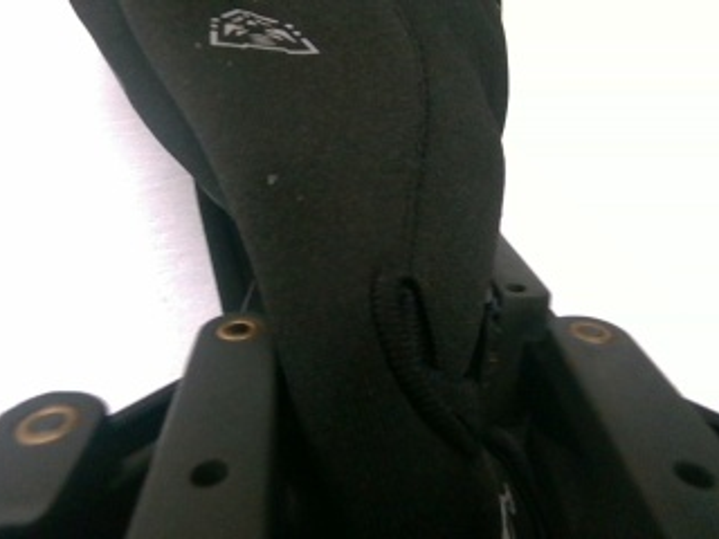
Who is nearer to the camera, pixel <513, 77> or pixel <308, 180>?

pixel <308, 180>

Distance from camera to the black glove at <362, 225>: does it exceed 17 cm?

no

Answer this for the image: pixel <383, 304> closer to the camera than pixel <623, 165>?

yes

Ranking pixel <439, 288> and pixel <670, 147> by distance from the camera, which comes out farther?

pixel <670, 147>

